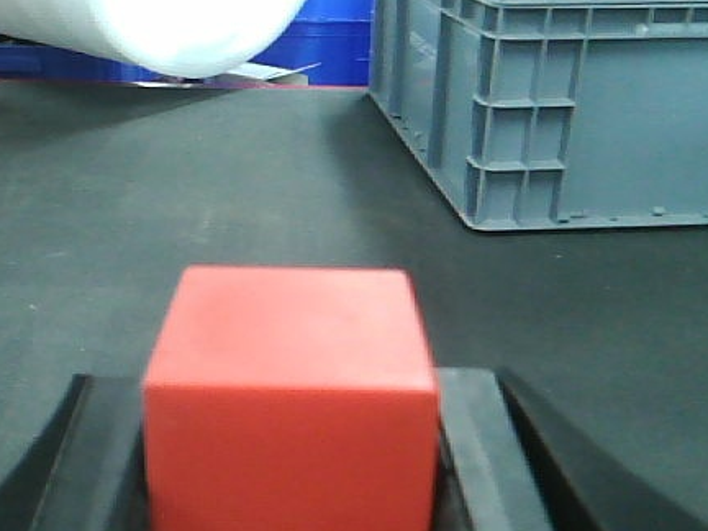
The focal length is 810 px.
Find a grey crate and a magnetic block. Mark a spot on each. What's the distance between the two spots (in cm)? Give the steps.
Grey crate: at (549, 117), depth ≈ 83.0 cm
Magnetic block: at (290, 392), depth ≈ 8.5 cm
Gap in the image plane ≈ 29.4 cm
Depth gap = 83.0 − 8.5 = 74.5 cm
Distance = √(gap in the image plane² + depth gap²) = √(29.4² + 74.5²) = 80.1 cm
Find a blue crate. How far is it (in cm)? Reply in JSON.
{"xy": [338, 45], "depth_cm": 167.4}
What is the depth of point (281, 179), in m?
1.008
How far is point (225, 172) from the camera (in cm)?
102.5
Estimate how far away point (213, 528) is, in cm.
9.3
